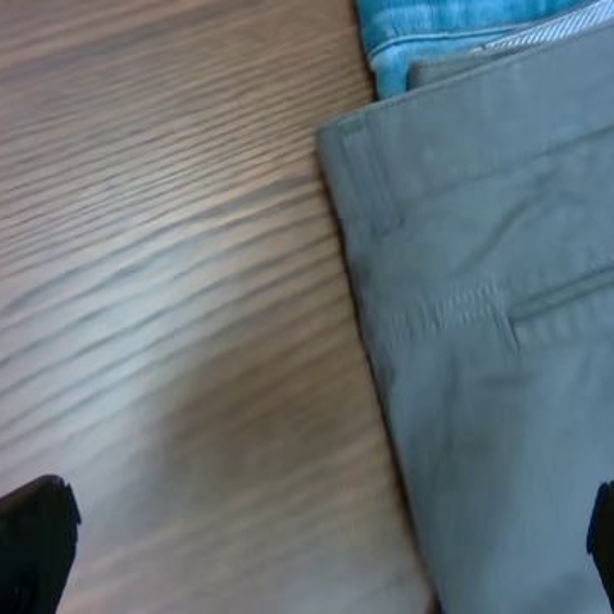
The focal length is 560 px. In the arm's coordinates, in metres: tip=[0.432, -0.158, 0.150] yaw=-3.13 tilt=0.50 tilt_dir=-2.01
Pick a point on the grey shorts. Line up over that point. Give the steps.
Grey shorts: pixel (608, 196)
Going straight down, the gripper lands at: (253, 388)
Gap right in the image ≈ 0.137 m
Gap up in the image ≈ 0.080 m
Image right, in the arm's axes = (cos(yaw), sin(yaw)) = (cos(-3.13), sin(-3.13)) = (-1.000, -0.012)
Image up, in the arm's axes = (-sin(yaw), cos(yaw)) = (0.012, -1.000)
Move = gap right · image right + gap up · image up = 0.137 · (-1.000, -0.012) + 0.080 · (0.012, -1.000) = (-0.136, -0.082) m
Target = tip + move = (0.432, -0.158) + (-0.136, -0.082) = (0.296, -0.240) m
Length of the move = √((-0.136)² + (-0.082)²) = 0.159 m
Lined up already (within 0.02 m)? 0.159 ≥ 0.02, so no
